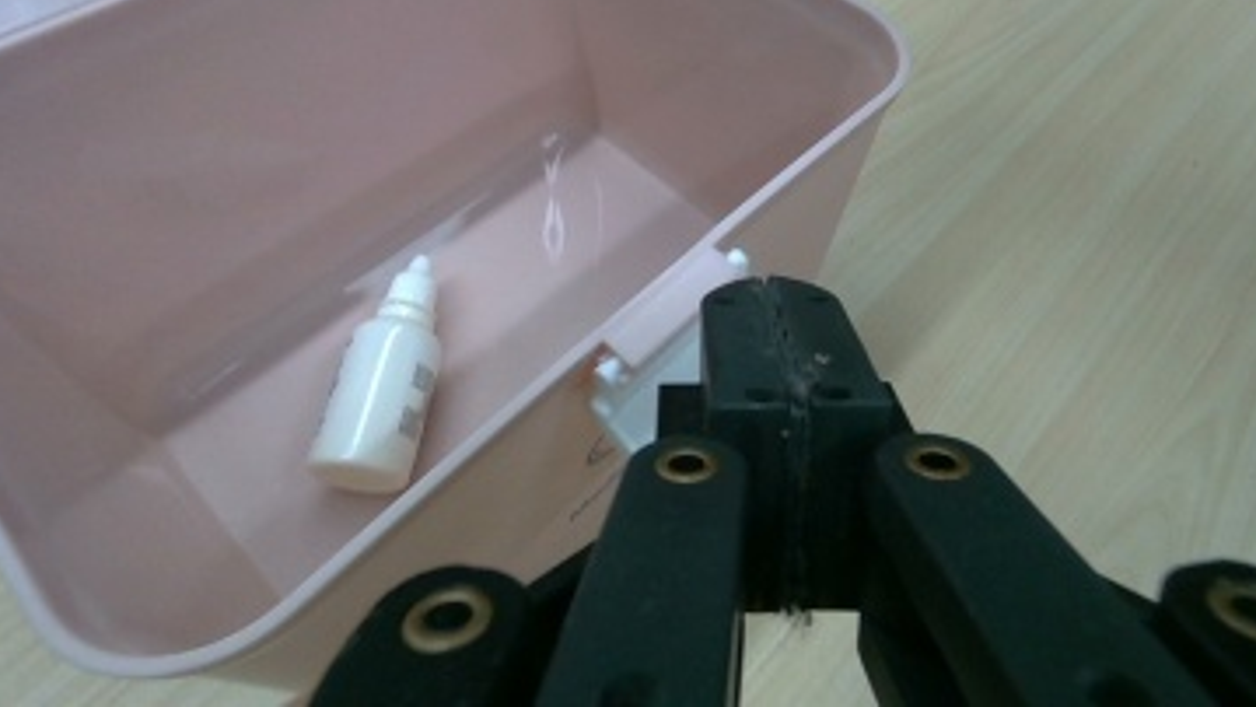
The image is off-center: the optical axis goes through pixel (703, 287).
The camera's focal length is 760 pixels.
where is the small white dropper bottle relative to the camera? answer as x, y, z in cm, using x forward, y left, z up.
(23.9, 10.3, -3.1)
What are the coordinates, in cm, of the latch in a camera-centered frame with axes x forward, y left, z up?
(14.2, 1.3, -1.9)
